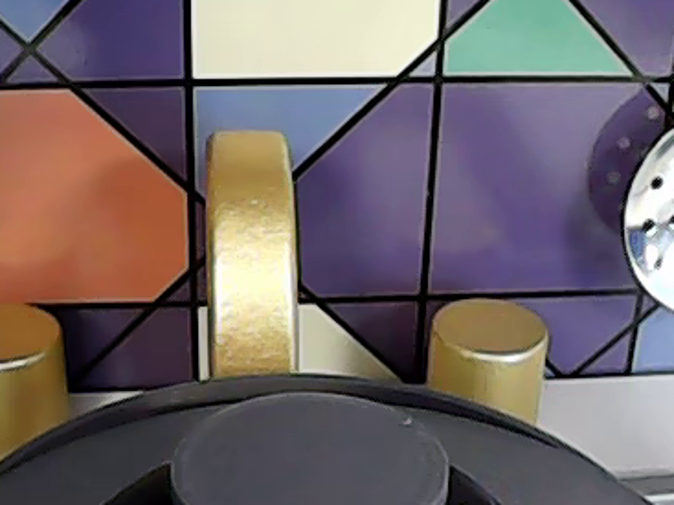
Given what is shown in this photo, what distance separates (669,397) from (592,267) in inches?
1.80

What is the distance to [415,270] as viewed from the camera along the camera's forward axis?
32.6 cm

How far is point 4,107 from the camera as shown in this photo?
0.295 m

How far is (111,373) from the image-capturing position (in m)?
0.332

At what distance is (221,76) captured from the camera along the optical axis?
29.6cm

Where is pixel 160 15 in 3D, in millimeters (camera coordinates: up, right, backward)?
(57, -42, -288)

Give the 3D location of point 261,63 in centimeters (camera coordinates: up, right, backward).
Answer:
(4.6, -1.8, -29.5)

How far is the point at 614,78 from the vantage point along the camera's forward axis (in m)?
0.304

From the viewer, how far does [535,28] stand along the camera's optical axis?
0.297 meters

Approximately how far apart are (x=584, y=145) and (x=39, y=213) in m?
0.142

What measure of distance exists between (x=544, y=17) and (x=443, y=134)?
0.039 meters

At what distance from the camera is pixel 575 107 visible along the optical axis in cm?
30.7

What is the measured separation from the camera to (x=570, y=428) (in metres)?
0.324

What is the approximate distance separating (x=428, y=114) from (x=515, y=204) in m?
0.035

